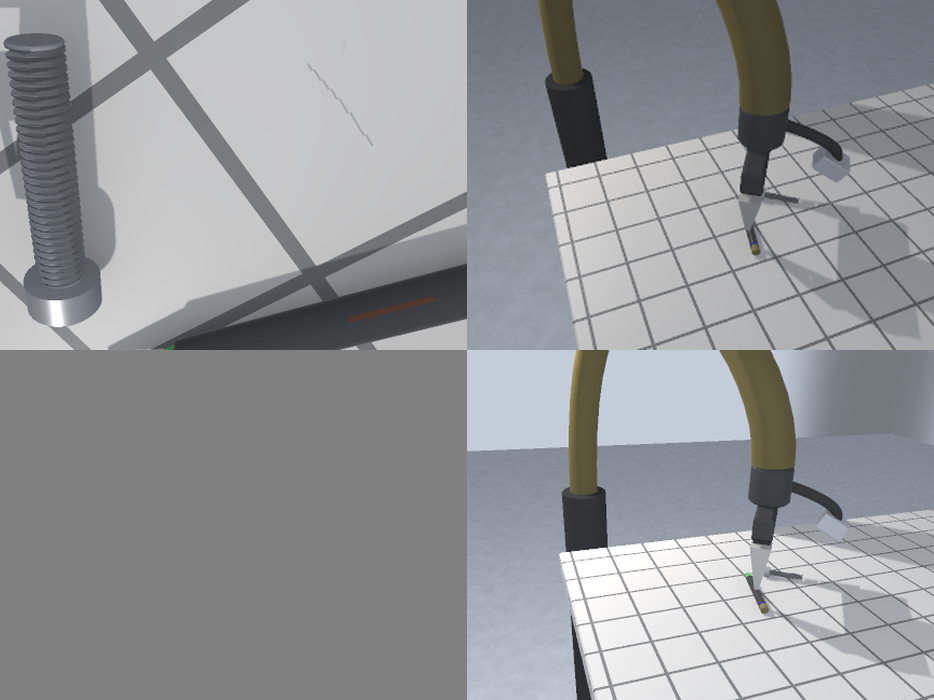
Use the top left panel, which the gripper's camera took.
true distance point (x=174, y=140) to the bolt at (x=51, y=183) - 2.5 cm
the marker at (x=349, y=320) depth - 11.2 cm
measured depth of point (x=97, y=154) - 10.6 cm
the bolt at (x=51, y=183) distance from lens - 9.5 cm
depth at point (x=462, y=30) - 9.5 cm
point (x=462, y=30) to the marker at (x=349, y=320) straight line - 6.0 cm
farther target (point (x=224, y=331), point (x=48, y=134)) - point (x=224, y=331)
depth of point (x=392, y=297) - 11.2 cm
